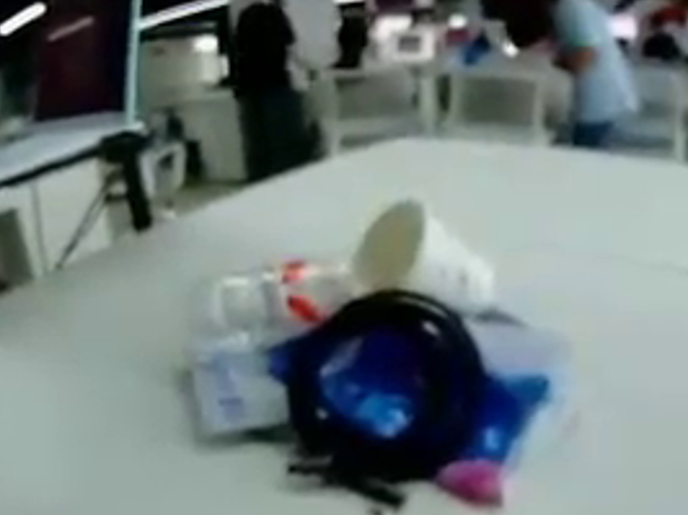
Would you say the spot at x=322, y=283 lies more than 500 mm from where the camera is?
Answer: Nope
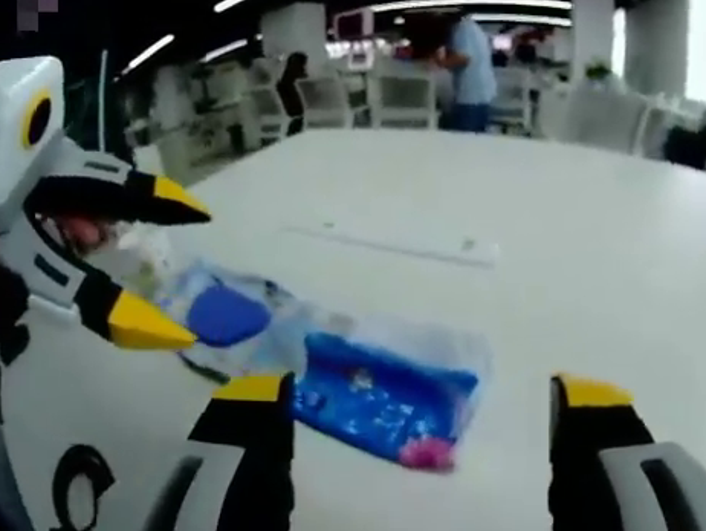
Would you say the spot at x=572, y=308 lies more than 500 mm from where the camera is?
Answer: Nope
